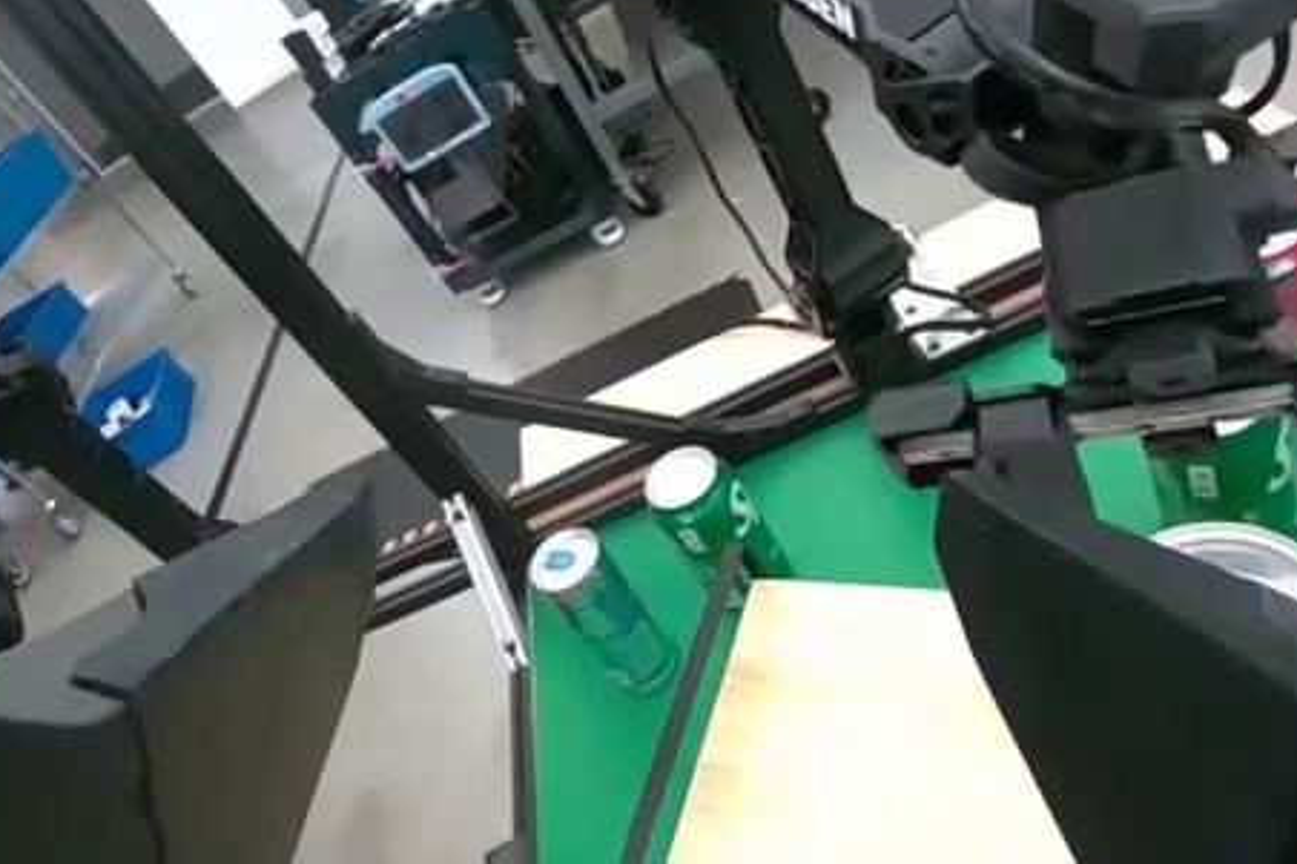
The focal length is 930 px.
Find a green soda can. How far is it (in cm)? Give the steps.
Location: (695, 495)
Edge pixels: (679, 547), (751, 499)
Span in the image = √((751 - 679)² + (547 - 499)²) = 87 px
True span ≈ 5.9 cm
Depth = focal length · true span / span in the image = 930 · 5.9 / 87 = 63.1 cm
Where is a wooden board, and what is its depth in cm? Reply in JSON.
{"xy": [862, 767], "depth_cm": 41.9}
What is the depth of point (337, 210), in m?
4.54
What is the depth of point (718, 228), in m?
2.72
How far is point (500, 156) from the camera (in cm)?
292.6
